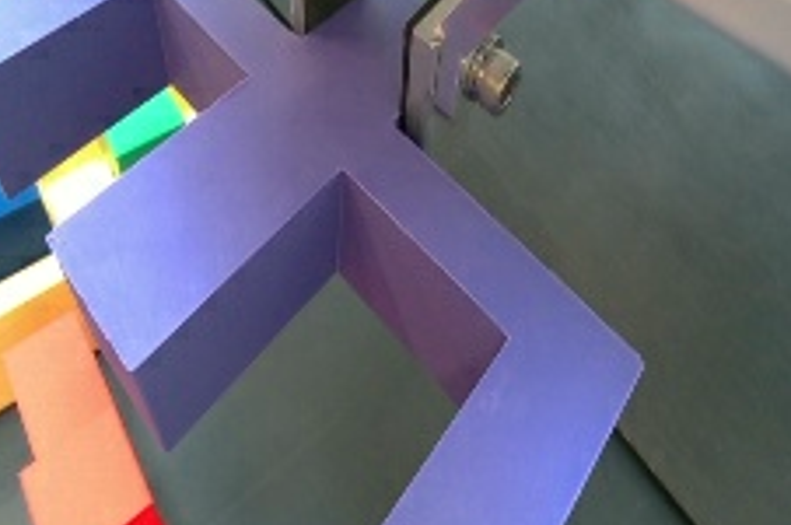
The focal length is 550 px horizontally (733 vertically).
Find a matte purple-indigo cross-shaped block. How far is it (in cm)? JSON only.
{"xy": [295, 169], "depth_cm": 11.8}
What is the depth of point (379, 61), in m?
0.14
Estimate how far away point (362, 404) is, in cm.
29.3
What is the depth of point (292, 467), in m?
0.27
